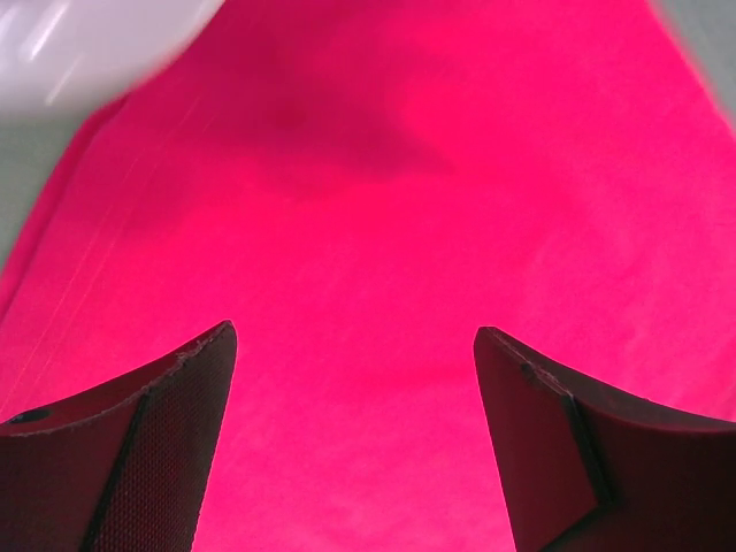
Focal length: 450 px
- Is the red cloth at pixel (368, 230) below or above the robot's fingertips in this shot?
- In the shot, the red cloth at pixel (368, 230) is above the robot's fingertips.
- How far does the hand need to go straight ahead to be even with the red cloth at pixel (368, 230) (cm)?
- The remaining forward travel before the fingers are even with the red cloth at pixel (368, 230) is 6.4 cm.
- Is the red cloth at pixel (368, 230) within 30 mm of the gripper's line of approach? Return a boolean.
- true
